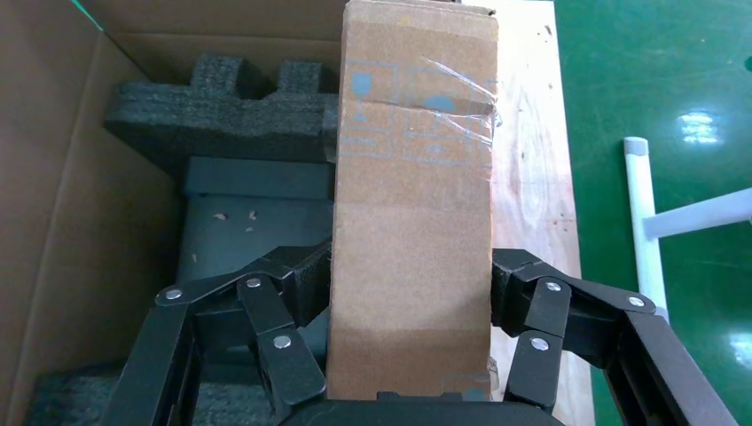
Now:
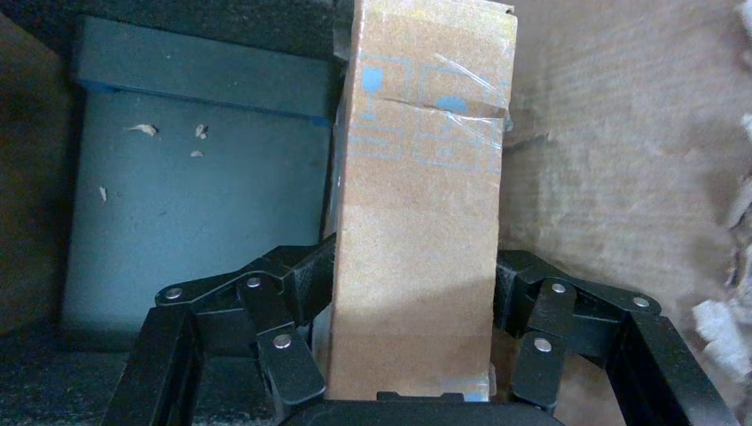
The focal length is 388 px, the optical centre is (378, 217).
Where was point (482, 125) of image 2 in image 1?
moved
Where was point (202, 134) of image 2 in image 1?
[253, 216]
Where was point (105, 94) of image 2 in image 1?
[198, 198]
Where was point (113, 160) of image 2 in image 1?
[200, 236]
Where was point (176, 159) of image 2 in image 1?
[237, 233]
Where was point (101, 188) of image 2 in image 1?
[193, 254]
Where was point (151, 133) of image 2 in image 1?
[223, 219]
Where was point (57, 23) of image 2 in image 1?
[176, 161]
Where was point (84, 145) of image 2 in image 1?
[185, 229]
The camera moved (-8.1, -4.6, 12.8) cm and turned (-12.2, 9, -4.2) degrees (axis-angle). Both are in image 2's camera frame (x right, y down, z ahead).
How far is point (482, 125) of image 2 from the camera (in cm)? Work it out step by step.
Match in image 1: it moved, so can't triangulate
Estimated depth ≈ 12.3 cm
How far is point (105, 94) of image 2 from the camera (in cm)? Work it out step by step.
Match in image 1: (198, 198)
Lens distortion: small
With the camera's turn undone = (198, 198) rotated by (12.2, -9, 4.2) degrees = (113, 89)
Shift in x = 113 − 105 = 8 px, too small to triangulate
Estimated depth ≈ 27.4 cm
